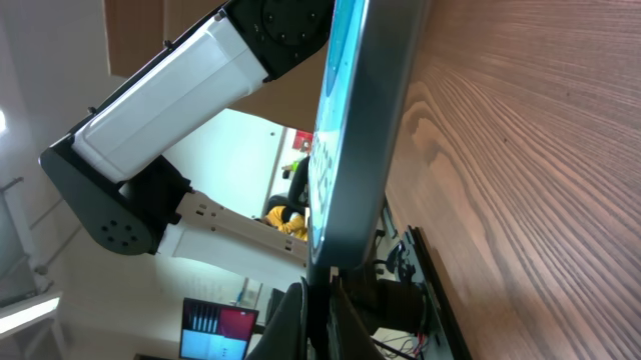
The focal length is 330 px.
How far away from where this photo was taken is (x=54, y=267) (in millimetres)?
3083

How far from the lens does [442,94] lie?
576 mm

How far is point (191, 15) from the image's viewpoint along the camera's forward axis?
2.450 ft

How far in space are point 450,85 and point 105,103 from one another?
1.659ft

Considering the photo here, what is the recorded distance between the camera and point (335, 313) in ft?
0.235

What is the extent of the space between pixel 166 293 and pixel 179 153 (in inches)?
63.26

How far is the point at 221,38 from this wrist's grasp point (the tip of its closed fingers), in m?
0.194

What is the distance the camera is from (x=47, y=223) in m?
2.905

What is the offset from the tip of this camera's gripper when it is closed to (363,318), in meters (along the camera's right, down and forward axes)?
(0.055, 0.133, 0.296)

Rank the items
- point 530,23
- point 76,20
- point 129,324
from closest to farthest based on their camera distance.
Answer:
point 530,23
point 76,20
point 129,324

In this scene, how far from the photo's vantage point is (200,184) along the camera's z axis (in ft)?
8.554

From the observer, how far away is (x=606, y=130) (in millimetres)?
269

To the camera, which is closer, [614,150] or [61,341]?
[614,150]

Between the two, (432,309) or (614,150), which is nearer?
(614,150)

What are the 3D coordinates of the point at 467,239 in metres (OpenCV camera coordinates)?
(0.192, 0.077, 0.414)

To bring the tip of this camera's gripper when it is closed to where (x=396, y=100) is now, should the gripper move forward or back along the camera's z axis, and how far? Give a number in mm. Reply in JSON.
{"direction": "back", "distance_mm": 56}

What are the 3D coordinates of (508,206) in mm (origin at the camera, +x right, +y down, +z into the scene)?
(212, 30, 358)

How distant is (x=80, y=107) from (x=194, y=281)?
183.7cm

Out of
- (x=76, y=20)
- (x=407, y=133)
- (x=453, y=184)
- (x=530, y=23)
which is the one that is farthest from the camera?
(x=76, y=20)

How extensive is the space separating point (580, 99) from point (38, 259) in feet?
12.897

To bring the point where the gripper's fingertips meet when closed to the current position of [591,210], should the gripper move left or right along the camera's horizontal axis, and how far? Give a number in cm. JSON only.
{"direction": "right", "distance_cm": 22.7}

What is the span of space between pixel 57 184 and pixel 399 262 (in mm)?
445

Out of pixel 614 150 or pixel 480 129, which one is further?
pixel 480 129

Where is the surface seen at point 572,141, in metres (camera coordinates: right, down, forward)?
(0.237, -0.035, 0.299)

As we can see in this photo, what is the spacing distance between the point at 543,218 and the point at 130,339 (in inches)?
166.47

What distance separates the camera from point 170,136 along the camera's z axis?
0.267 meters

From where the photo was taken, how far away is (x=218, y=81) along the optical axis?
0.240 m
